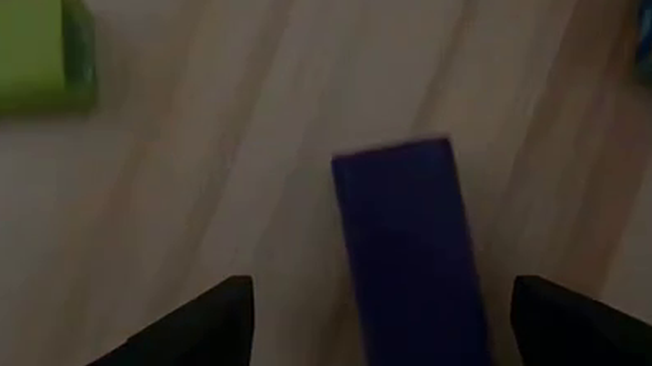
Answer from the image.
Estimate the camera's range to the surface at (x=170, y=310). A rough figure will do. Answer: Approx. 114 mm.
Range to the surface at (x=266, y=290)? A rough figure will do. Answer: Approx. 113 mm.
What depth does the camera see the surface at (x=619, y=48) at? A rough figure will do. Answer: Approx. 114 mm.
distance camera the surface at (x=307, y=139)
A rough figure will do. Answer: Approx. 116 mm.
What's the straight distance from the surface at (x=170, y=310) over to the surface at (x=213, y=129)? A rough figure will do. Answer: Approx. 40 mm.
